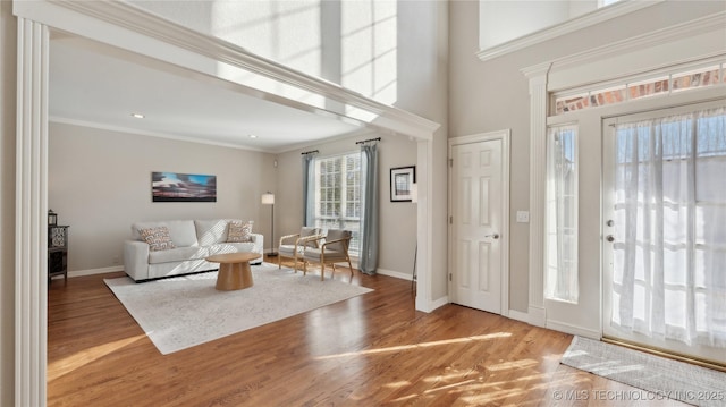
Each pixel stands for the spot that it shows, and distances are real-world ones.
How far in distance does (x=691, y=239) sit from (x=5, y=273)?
4.29 m

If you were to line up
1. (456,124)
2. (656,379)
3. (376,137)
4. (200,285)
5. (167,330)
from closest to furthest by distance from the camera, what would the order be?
1. (656,379)
2. (167,330)
3. (456,124)
4. (200,285)
5. (376,137)

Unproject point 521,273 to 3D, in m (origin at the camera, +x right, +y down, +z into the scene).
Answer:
(1.70, 0.76, 3.43)

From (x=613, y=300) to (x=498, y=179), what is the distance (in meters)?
1.54

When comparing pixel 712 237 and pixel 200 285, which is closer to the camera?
pixel 712 237

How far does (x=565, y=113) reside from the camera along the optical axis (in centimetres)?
311

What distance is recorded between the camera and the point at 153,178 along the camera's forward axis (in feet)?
19.8

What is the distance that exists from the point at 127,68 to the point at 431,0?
3.45 meters

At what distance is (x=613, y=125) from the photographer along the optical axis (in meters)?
2.88

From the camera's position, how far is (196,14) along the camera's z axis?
1932 mm

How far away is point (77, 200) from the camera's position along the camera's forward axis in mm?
5230

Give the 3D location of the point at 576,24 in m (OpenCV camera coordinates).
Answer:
(2.05, -1.72, 3.05)

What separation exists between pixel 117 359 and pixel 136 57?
2.31 m

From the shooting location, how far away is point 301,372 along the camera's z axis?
2.38 m

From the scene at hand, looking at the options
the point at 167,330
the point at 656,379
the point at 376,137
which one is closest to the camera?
the point at 656,379

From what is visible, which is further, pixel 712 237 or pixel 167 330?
pixel 167 330

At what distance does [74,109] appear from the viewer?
14.9 ft

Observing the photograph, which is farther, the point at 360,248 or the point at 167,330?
the point at 360,248

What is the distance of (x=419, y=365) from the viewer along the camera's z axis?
2486mm

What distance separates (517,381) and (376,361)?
1.03m

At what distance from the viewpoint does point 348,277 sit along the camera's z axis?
5.33 m

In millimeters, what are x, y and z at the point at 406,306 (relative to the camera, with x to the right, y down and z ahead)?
(528, 1247, 3854)

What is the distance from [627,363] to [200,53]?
12.5ft
